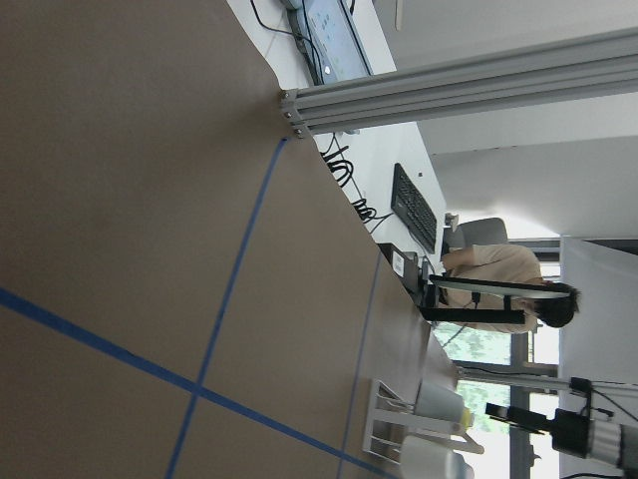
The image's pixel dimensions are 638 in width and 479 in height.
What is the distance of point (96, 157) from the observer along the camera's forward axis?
38.7cm

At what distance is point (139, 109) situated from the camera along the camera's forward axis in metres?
0.427

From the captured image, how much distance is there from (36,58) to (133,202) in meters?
0.133

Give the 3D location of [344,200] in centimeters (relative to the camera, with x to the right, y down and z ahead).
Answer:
(4.4, -7.4, 81.8)

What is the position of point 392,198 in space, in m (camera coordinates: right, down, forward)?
(0.209, -0.127, 1.335)

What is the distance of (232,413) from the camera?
1.760 ft

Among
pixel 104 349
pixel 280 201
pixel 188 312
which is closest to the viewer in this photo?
pixel 104 349

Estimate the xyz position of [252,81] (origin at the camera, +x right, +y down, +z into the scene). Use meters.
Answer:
(-0.084, -0.202, 0.582)

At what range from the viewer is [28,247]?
337 millimetres

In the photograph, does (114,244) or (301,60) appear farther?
(301,60)

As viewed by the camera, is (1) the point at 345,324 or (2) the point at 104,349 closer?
(2) the point at 104,349

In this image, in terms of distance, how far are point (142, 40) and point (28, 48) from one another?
0.373 ft

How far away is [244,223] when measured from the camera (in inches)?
22.16

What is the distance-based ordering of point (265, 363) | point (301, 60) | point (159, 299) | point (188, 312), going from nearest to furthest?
point (159, 299)
point (188, 312)
point (265, 363)
point (301, 60)

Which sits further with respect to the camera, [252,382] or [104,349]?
[252,382]

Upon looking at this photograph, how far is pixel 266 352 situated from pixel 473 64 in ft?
1.387

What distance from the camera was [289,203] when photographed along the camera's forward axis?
2.146 feet

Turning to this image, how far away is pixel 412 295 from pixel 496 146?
1374mm

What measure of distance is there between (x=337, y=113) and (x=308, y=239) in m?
0.192

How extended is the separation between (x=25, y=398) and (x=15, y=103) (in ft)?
0.697

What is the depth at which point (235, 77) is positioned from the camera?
55.2cm

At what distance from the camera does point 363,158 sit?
3.813 ft

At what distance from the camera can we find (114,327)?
40.0cm
